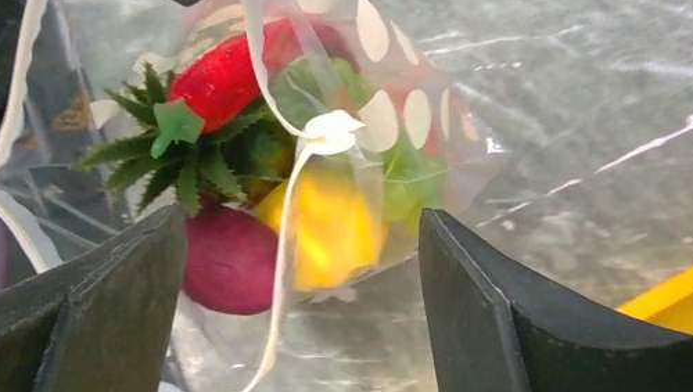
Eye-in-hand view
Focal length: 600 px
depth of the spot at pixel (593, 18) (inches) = 19
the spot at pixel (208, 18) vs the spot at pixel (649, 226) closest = spot at pixel (208, 18)
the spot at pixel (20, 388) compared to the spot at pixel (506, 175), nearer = spot at pixel (20, 388)
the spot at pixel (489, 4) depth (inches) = 19
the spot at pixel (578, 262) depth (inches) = 17
